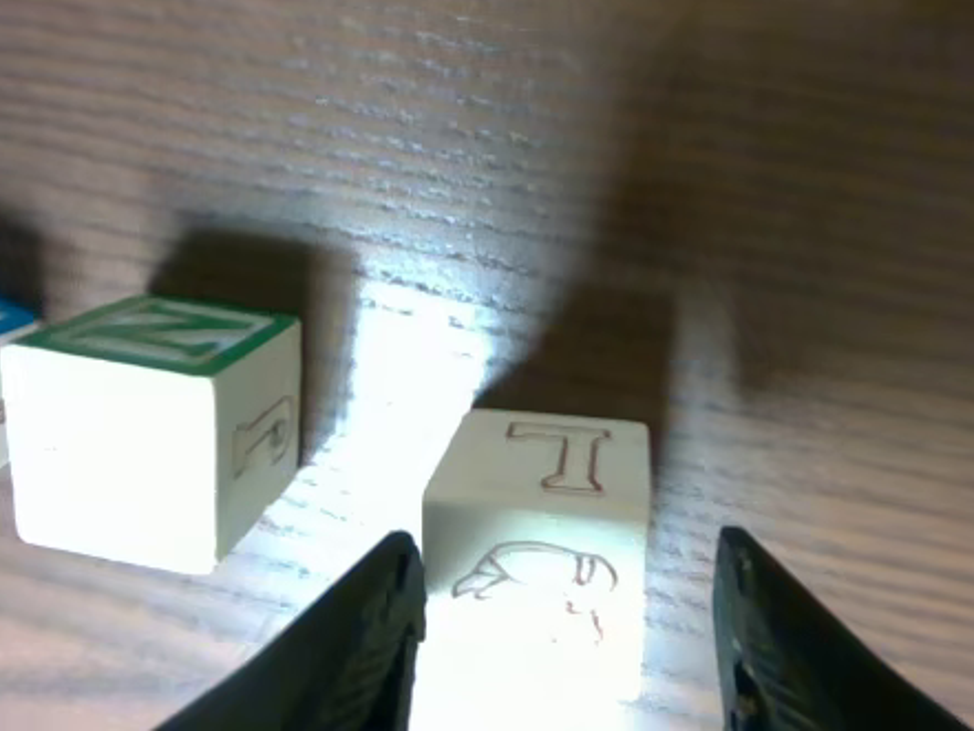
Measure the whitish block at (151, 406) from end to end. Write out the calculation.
True size ≈ 4.2 cm
Edge pixels: (151, 297), (151, 566)
Apparent size = 566 - 297 = 269 px
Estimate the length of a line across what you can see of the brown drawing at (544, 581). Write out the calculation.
True size ≈ 1.7 cm
Edge pixels: (481, 560), (602, 601)
Apparent size = √((602 - 481)² + (601 - 560)²) = 128 px
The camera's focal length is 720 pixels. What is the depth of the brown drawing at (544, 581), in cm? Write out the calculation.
Depth = focal length × true size / apparent size = 720 × 1.7 / 128 = 9.6 cm
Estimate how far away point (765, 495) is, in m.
0.121
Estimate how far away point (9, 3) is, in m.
0.110
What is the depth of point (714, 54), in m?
0.102
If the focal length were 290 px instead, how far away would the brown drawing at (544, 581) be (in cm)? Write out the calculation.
Depth = focal length × true size / apparent size = 290 × 1.7 / 128 = 3.9 cm
